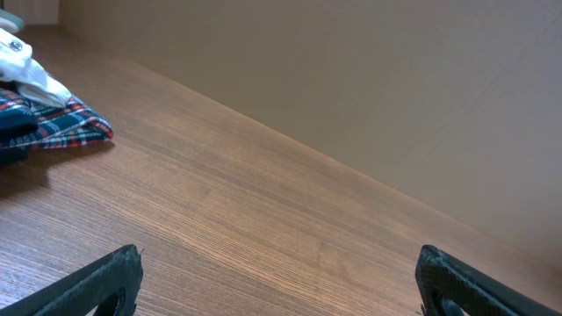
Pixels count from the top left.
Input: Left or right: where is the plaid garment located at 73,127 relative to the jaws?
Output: Left.
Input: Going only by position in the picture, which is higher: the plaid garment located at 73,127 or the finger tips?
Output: The plaid garment located at 73,127.
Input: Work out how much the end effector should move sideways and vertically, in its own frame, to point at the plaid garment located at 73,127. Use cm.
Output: 23.4 cm to the left, then 3.6 cm down.
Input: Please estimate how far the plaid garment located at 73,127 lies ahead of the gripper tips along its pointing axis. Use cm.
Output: 22.9 cm.
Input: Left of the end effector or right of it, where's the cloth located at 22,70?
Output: Left.
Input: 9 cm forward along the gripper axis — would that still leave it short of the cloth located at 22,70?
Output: Yes.
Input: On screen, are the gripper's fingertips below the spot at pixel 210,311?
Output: No.
